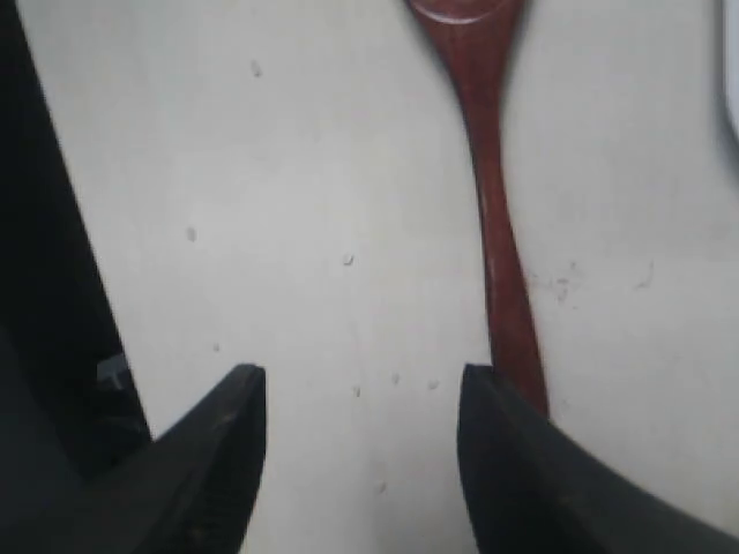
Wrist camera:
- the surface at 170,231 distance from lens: 0.209 meters.
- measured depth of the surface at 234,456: 0.094 meters.
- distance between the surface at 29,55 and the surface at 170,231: 0.079 meters.
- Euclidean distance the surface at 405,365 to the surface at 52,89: 0.159 meters.
